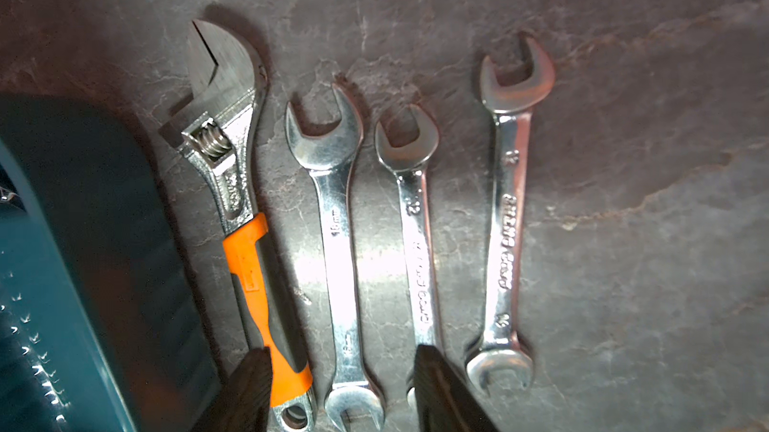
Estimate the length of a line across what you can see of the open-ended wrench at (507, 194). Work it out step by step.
Actual size ≈ 12.5 cm
Edge pixels: (495, 371), (516, 84)
Apparent size = √((516 − 495)² + (371 − 84)²) = 288 px
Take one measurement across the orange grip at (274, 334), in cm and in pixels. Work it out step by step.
Actual size ≈ 9.1 cm
Edge pixels: (242, 226), (293, 398)
Apparent size = √((293 − 242)² + (398 − 226)²) = 179 px
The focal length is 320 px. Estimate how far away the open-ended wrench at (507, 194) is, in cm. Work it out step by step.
Distance = focal length × actual size / apparent size = 320 × 12.5 / 288 = 13.9 cm
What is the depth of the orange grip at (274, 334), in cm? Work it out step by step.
Distance = focal length × actual size / apparent size = 320 × 9.1 / 179 = 16.3 cm
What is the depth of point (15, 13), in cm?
16.2
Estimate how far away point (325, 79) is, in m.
0.141
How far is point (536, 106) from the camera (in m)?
0.127
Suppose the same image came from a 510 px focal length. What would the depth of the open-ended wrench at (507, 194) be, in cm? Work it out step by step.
Distance = focal length × actual size / apparent size = 510 × 12.5 / 288 = 22.1 cm
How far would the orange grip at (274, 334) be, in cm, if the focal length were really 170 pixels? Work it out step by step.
Distance = focal length × actual size / apparent size = 170 × 9.1 / 179 = 8.6 cm
